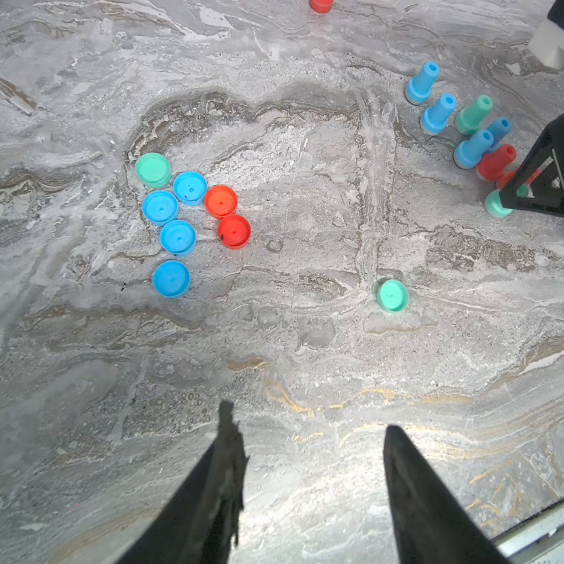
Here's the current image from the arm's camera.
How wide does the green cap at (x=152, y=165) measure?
The physical width of the green cap at (x=152, y=165) comes out to 2.7 centimeters.
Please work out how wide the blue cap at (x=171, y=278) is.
A gripper closing on the blue cap at (x=171, y=278) needs an opening of about 2.7 centimeters.
